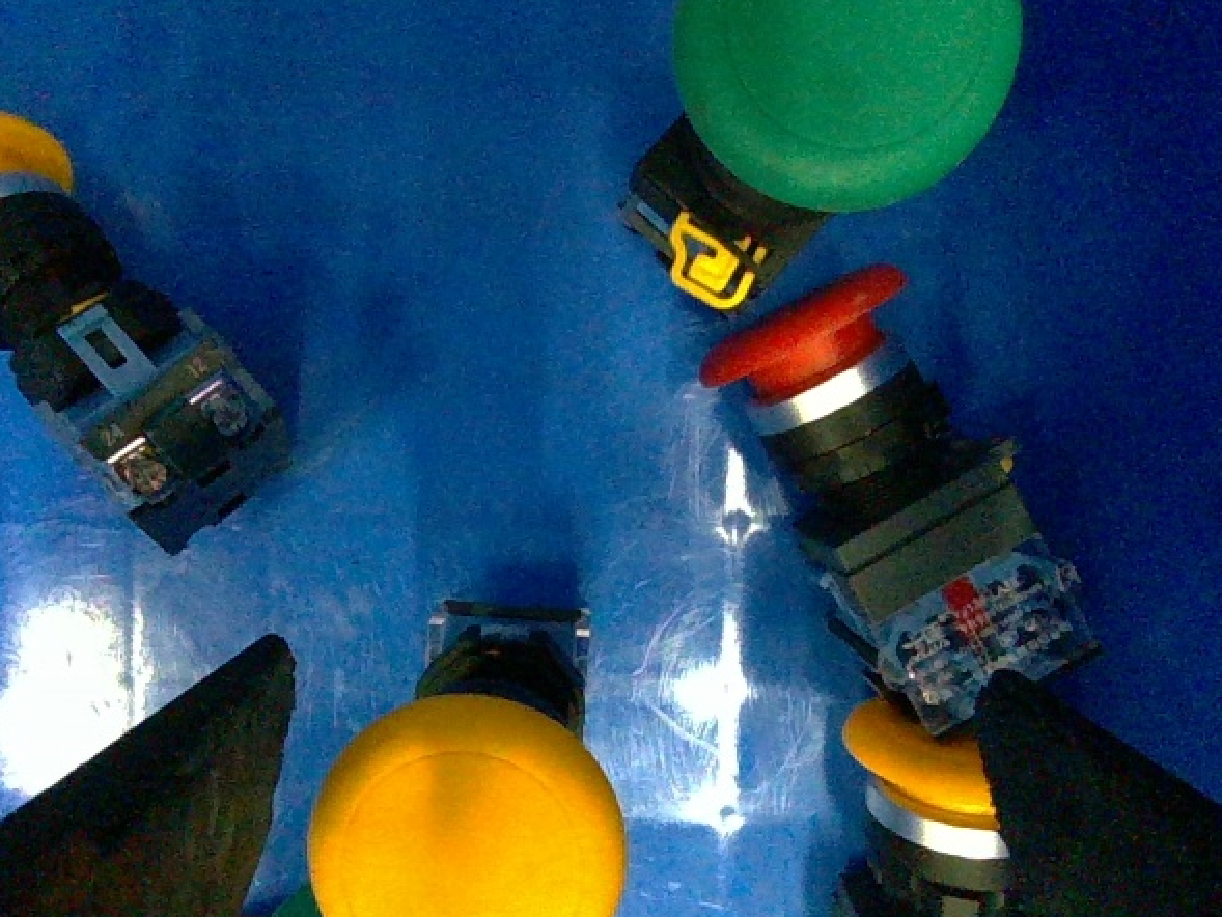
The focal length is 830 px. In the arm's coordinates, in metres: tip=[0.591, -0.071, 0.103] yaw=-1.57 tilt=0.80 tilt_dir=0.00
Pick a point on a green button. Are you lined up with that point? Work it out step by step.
Green button: at (841, 96)
Spot straight below the gripper: (595, 689)
Offset right in the image ≈ 0.021 m
Offset up in the image ≈ 0.058 m
Image right, in the arm's axes = (cos(yaw), sin(yaw)) = (cos(-1.57), sin(-1.57)) = (0.001, -1.000)
Image up, in the arm's axes = (-sin(yaw), cos(yaw)) = (1.000, 0.001)
Move = offset right × image right + offset up × image up = 0.021 × (0.001, -1.000) + 0.058 × (1.000, 0.001) = (0.058, -0.021) m
Target = tip + move = (0.591, -0.071) + (0.058, -0.021) = (0.649, -0.092) m
Distance to move = √(0.058² + (-0.021)²) = 0.062 m
Lined up (within 0.02 m)? 0.062 ≥ 0.02, so no
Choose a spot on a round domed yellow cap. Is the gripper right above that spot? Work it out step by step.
Round domed yellow cap: at (934, 776)
Spot straight below the gripper: (595, 689)
Offset right in the image ≈ 0.054 m
Offset up in the image ≈ -0.015 m
Image right, in the arm's axes = (cos(yaw), sin(yaw)) = (cos(-1.57), sin(-1.57)) = (0.001, -1.000)
Image up, in the arm's axes = (-sin(yaw), cos(yaw)) = (1.000, 0.001)
Move = offset right × image right + offset up × image up = 0.054 × (0.001, -1.000) + (-0.015) × (1.000, 0.001) = (-0.015, -0.054) m
Target = tip + move = (0.591, -0.071) + (-0.015, -0.054) = (0.576, -0.125) m
Distance to move = √((-0.015)² + (-0.054)²) = 0.056 m
Lined up (within 0.02 m)? 0.056 ≥ 0.02, so no
